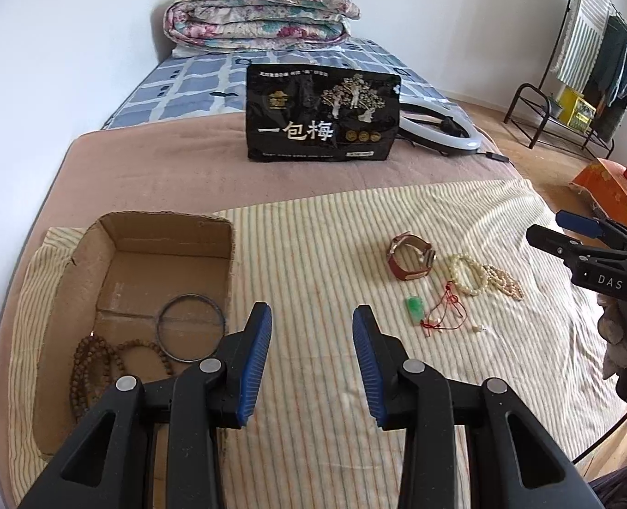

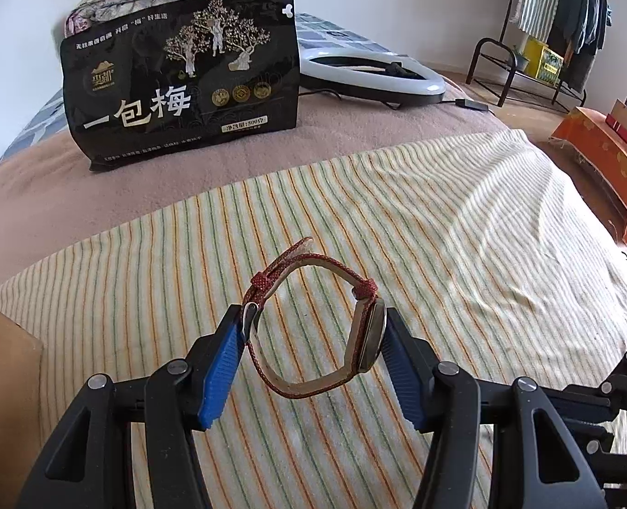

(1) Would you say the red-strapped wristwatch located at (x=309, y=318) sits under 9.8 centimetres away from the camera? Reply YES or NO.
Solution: NO.
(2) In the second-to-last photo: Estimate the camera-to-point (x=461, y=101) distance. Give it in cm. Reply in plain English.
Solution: In camera coordinates, point (x=461, y=101) has a depth of 162.4 centimetres.
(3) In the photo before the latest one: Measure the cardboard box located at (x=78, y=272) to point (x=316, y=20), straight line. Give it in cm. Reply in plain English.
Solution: Between the cardboard box located at (x=78, y=272) and point (x=316, y=20), the distance is 110.8 centimetres.
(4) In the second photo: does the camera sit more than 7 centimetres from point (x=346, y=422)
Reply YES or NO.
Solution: YES.
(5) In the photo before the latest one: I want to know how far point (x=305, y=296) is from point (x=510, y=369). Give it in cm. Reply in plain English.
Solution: Point (x=305, y=296) and point (x=510, y=369) are 26.0 centimetres apart.
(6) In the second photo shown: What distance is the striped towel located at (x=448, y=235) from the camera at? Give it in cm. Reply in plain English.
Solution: Looking through the camera, the striped towel located at (x=448, y=235) is about 19.5 centimetres away.
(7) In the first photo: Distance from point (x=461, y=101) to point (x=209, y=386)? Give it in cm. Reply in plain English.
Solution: The segment joining point (x=209, y=386) and point (x=461, y=101) has a length of 220.5 centimetres.
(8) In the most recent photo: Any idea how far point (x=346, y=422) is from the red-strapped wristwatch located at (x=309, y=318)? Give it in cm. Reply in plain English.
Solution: Measured in 3D, the distance from point (x=346, y=422) to the red-strapped wristwatch located at (x=309, y=318) is 6.2 centimetres.
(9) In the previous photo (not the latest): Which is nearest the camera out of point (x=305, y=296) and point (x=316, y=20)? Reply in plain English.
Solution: Weighing point (x=305, y=296) against point (x=316, y=20) for camera distance, the nearer is point (x=305, y=296).
